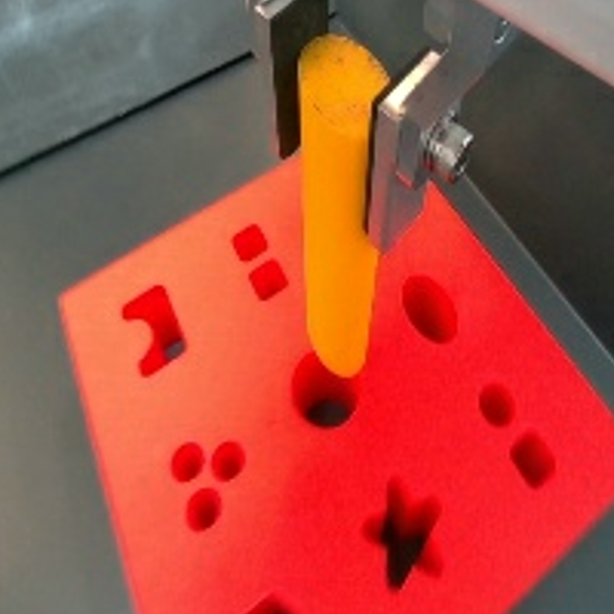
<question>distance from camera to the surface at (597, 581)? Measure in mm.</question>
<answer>About 253 millimeters.</answer>
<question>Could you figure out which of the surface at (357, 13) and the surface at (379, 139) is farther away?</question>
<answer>The surface at (357, 13).</answer>
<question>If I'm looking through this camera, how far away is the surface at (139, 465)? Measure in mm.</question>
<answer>About 240 millimeters.</answer>
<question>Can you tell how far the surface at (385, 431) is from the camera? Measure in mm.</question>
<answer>About 241 millimeters.</answer>
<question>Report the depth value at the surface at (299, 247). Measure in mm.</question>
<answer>About 291 millimeters.</answer>
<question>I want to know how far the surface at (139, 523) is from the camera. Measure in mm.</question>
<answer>About 228 millimeters.</answer>
